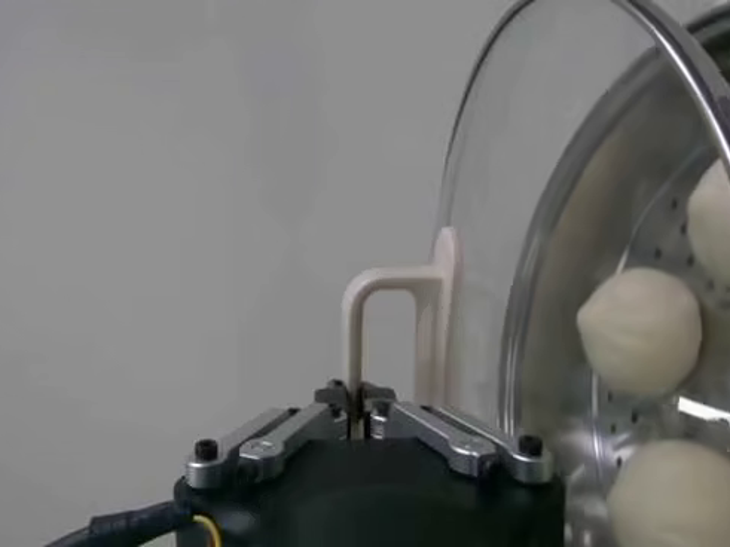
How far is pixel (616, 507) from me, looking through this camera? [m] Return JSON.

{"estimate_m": 0.269}

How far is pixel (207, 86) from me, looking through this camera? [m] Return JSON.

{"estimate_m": 0.509}

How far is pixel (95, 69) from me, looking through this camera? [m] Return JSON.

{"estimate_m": 0.495}

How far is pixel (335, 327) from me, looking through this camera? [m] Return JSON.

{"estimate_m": 0.552}

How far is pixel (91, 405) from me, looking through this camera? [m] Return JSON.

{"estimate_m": 0.542}

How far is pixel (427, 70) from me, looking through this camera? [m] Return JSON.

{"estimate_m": 0.520}

